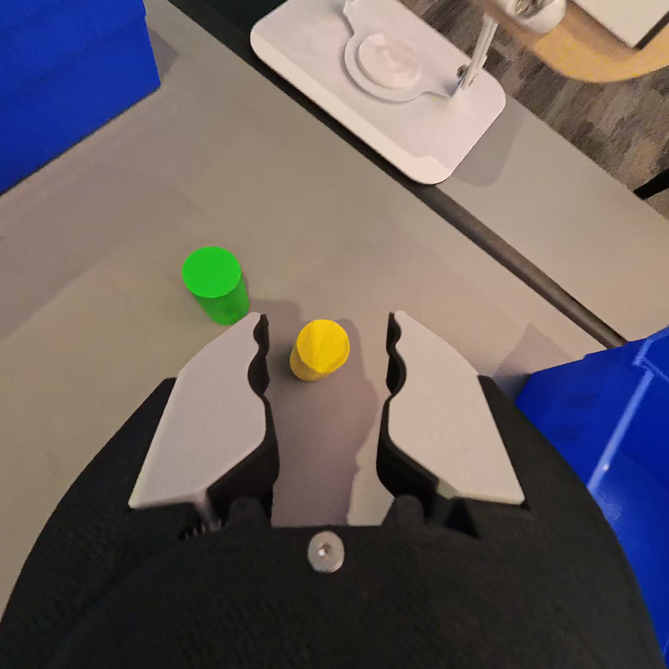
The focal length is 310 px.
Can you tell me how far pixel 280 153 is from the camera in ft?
0.88

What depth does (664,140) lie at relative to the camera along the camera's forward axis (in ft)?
4.94

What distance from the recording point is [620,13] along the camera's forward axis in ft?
0.48

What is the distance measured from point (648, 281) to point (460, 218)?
0.20 metres

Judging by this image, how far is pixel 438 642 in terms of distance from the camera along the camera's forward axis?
42mm

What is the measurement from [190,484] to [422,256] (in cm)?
25.2

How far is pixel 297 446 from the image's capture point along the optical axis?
0.717ft

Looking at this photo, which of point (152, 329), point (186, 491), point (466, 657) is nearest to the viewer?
point (466, 657)

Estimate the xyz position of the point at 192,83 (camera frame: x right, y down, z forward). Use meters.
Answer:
(-0.122, -0.216, 0.265)

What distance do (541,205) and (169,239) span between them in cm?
33.9

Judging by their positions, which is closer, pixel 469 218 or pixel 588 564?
pixel 588 564

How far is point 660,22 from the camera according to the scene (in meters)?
0.14

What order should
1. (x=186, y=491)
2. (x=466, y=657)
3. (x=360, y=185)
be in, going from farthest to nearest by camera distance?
(x=360, y=185) → (x=186, y=491) → (x=466, y=657)

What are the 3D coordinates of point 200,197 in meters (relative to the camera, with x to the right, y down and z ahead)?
(-0.105, -0.109, 0.245)

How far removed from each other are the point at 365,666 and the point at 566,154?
17.39 inches

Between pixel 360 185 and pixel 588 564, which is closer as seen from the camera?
pixel 588 564

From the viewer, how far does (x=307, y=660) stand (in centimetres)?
4.0

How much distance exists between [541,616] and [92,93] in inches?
13.28

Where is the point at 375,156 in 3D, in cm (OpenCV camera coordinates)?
(3.7, -16.4, 28.6)

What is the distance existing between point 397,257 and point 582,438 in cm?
17.4

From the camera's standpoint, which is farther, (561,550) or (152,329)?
(152,329)

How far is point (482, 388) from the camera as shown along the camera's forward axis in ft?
0.29

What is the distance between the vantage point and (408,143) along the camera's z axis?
11.39 inches
